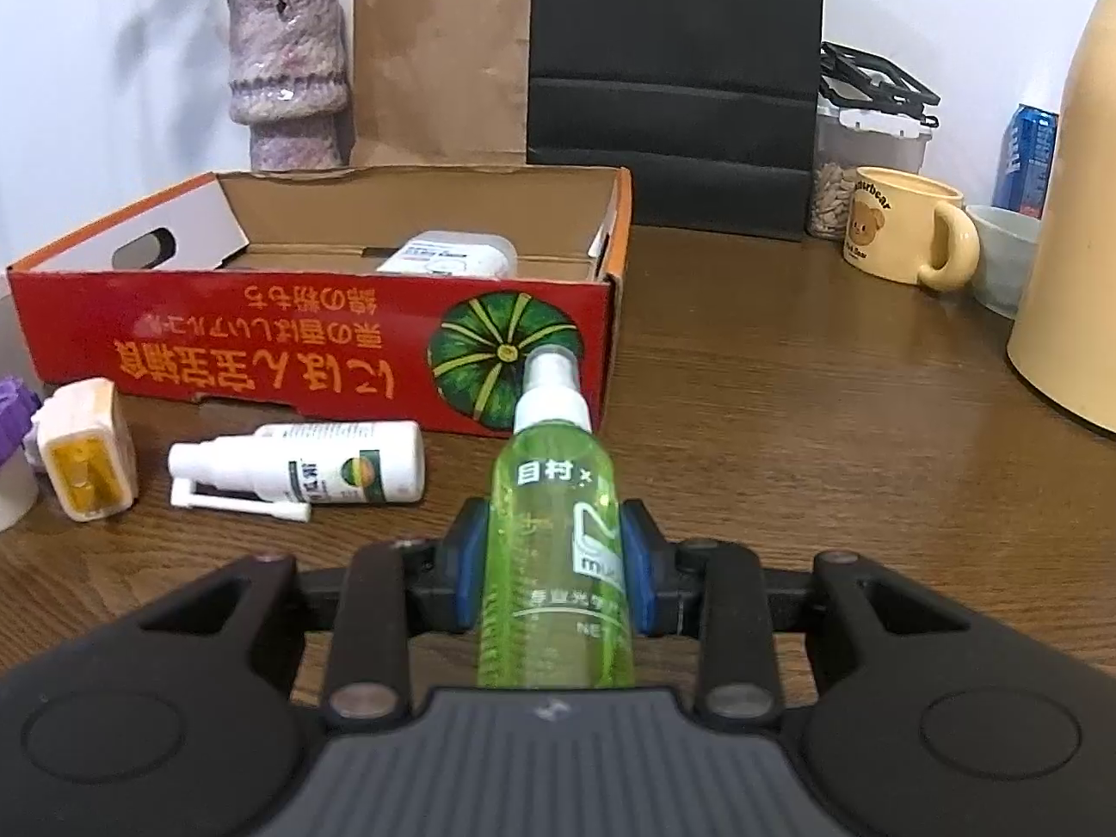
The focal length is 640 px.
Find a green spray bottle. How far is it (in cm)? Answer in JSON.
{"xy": [554, 608], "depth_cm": 10.8}
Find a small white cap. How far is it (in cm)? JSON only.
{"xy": [550, 372], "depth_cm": 18.5}
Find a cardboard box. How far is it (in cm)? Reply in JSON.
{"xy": [243, 286], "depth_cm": 24.3}
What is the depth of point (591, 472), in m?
0.141
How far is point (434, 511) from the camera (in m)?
0.225
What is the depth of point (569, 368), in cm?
19.1
